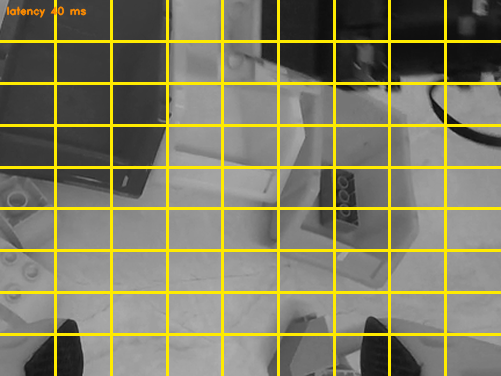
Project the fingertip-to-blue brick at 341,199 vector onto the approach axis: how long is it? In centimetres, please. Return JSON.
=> {"result_cm": 32.6}
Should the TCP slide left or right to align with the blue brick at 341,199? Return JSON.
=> {"result": "right"}
